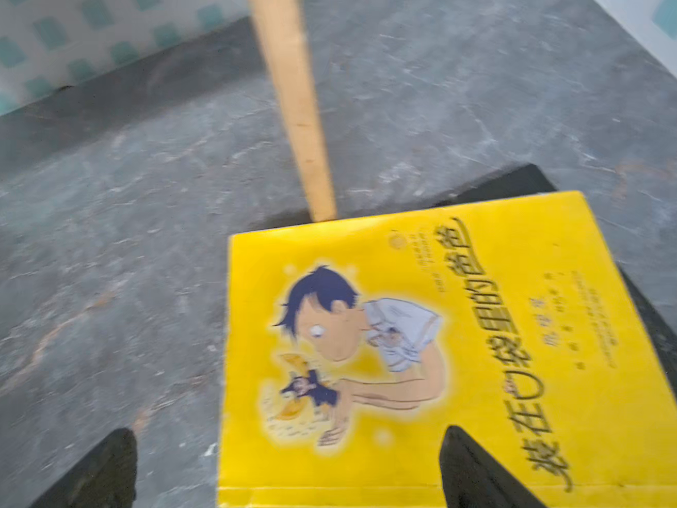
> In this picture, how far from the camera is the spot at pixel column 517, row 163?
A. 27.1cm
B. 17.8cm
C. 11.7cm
A. 27.1cm
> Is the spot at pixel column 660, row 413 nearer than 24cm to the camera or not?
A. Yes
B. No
A. Yes
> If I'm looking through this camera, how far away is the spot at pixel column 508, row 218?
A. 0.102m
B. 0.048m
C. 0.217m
C. 0.217m
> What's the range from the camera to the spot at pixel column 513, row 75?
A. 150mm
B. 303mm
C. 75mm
B. 303mm
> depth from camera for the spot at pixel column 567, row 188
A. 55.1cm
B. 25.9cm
B. 25.9cm
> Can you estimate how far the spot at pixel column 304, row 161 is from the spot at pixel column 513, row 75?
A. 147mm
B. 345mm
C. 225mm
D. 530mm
C. 225mm
